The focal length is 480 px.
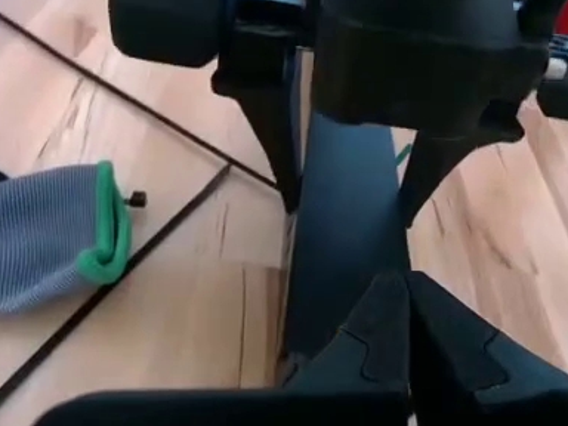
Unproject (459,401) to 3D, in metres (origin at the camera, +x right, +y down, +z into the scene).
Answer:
(0.023, 0.025, 0.061)

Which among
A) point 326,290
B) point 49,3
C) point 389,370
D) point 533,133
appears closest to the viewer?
point 389,370

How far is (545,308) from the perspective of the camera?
29.0cm

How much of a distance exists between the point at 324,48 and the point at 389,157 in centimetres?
13.5

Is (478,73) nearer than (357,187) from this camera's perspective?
Yes

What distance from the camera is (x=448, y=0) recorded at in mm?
114

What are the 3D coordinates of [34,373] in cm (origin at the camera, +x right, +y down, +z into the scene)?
(-9.4, 6.2, 20.2)

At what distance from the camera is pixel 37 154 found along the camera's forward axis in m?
0.270

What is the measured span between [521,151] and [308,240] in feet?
1.007

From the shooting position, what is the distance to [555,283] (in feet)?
1.013

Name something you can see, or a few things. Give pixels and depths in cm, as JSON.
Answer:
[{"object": "wooden counter", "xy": [522, 265], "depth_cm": 31.1}, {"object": "flat black strip", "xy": [340, 235], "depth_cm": 20.1}]

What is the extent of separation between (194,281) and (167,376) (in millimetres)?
48

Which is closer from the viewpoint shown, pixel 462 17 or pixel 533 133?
pixel 462 17

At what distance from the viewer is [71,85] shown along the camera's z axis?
31.1cm

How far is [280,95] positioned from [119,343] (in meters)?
0.125

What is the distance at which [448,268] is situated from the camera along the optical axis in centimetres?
29.2

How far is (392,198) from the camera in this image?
8.77 inches

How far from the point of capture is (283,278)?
0.257 m
